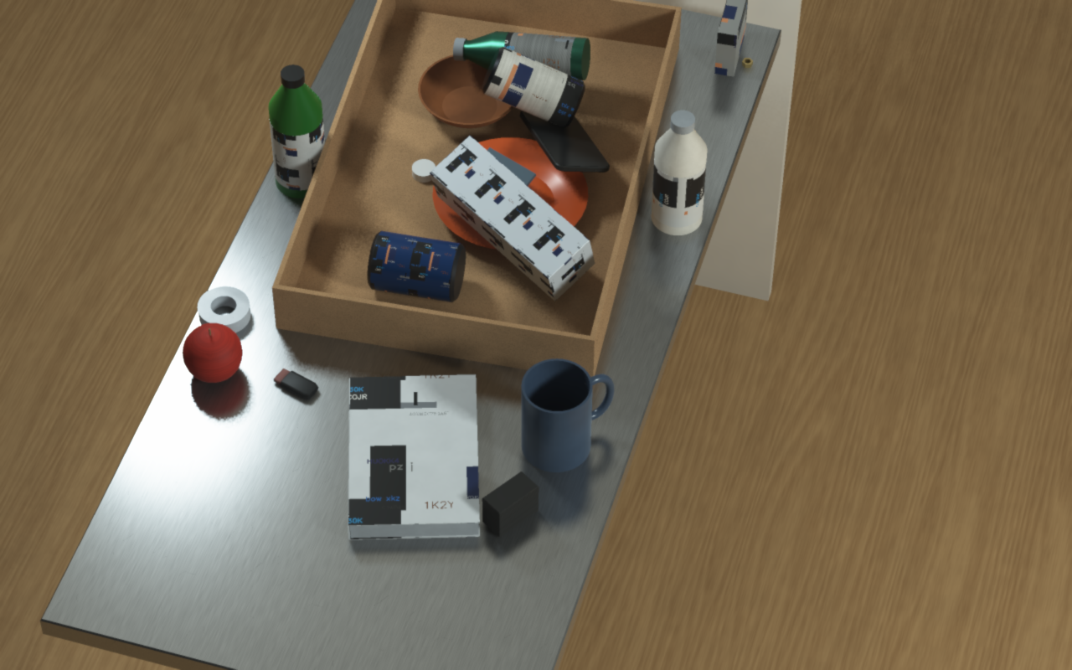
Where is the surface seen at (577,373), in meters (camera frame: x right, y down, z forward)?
(0.049, 0.045, 3.282)

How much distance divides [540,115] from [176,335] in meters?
0.904

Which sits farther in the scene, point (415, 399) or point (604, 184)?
point (604, 184)

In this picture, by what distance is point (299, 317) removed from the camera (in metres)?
3.430

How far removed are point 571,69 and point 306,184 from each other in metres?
0.378

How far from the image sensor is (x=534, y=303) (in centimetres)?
347.9

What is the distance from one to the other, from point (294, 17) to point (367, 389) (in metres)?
1.523

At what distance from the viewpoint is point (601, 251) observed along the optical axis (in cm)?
353.7

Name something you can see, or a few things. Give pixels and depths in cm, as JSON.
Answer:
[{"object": "box", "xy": [730, 37], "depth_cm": 369.7}, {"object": "bottle", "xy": [296, 132], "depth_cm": 350.9}]

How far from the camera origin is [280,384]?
133.29 inches

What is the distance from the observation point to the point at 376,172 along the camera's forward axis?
11.895ft

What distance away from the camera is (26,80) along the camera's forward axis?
4.633m

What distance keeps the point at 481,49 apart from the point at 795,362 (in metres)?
0.850

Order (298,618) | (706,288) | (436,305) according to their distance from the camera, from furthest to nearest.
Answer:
(706,288) → (436,305) → (298,618)

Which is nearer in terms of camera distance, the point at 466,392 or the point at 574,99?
the point at 466,392

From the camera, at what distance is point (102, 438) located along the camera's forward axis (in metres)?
4.139

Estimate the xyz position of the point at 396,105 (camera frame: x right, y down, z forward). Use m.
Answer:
(-0.185, -0.305, 3.707)

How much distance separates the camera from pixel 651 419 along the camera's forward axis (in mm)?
4169
